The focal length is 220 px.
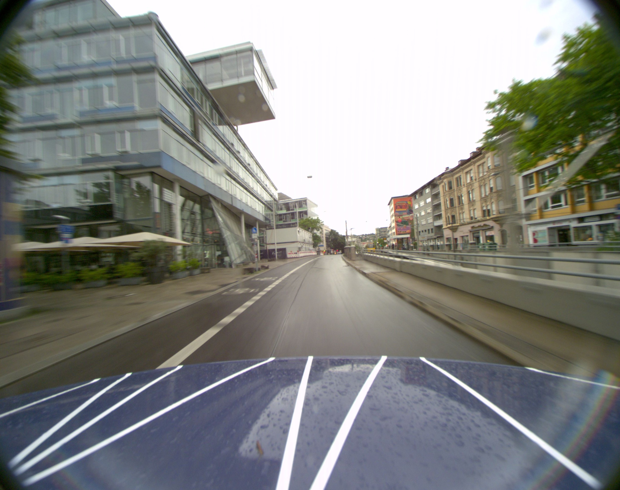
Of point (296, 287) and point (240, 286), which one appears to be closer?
point (296, 287)

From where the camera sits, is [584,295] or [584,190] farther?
[584,190]

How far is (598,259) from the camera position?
964 centimetres

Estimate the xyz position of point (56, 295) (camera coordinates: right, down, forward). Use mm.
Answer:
(-12602, 2350, 10770)

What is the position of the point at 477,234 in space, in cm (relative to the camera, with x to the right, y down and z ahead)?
(3125, -235, 4084)

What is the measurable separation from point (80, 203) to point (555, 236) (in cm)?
4913

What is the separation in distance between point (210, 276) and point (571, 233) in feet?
138

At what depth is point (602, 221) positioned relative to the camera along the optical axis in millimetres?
22137

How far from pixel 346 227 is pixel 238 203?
16.7m

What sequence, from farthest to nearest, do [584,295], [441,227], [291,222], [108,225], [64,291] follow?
[291,222] → [441,227] → [108,225] → [64,291] → [584,295]

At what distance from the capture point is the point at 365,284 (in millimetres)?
9039

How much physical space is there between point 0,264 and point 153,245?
6130 millimetres

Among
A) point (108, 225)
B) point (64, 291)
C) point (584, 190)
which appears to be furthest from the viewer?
point (584, 190)

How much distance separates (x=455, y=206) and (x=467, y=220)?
4512 millimetres

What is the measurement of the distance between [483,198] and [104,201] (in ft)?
171

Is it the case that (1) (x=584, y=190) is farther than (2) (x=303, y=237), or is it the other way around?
(2) (x=303, y=237)

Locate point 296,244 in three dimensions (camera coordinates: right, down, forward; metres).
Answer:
(-2.77, -0.58, 40.38)

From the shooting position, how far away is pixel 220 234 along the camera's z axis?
82.8 feet

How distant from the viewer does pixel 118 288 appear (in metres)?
11.4

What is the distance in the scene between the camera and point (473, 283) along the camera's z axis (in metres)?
5.31

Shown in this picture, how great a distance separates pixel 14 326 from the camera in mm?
5495

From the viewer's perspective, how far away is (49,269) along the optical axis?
17.2m

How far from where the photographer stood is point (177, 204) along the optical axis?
17.8 m
